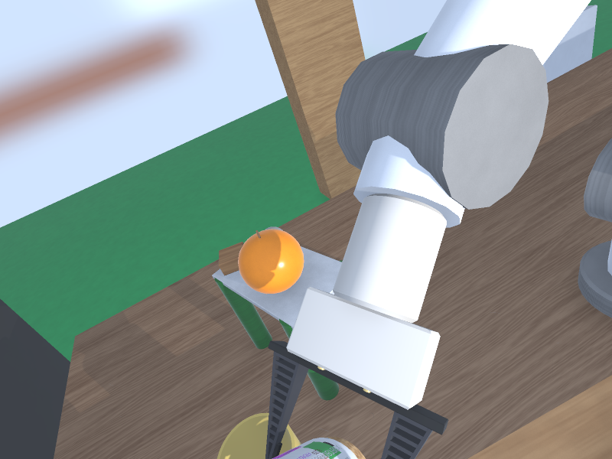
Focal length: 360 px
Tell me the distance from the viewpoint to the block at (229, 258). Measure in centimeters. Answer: 50.5 cm
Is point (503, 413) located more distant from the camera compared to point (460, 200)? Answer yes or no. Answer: yes
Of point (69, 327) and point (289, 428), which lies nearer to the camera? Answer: point (289, 428)
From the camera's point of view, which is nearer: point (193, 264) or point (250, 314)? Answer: point (250, 314)
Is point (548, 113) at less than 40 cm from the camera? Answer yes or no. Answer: no
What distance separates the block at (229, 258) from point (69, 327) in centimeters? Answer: 187.4 cm
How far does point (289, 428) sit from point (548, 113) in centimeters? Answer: 96.0 cm
